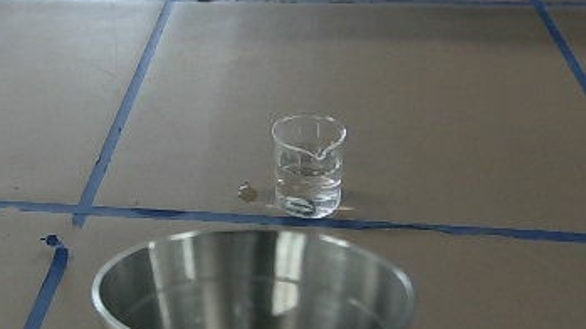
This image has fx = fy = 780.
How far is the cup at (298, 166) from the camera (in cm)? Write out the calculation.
Physical size ~ 4.5 cm
Endpoints: (276, 166), (341, 166)
Size in the image = 341 - 276 = 65 px
Distance from the camera = focal length * physical size / size in the image = 780 * 4.5 / 65 = 54.0 cm
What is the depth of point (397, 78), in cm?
71.4
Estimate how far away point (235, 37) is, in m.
0.804
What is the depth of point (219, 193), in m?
0.576
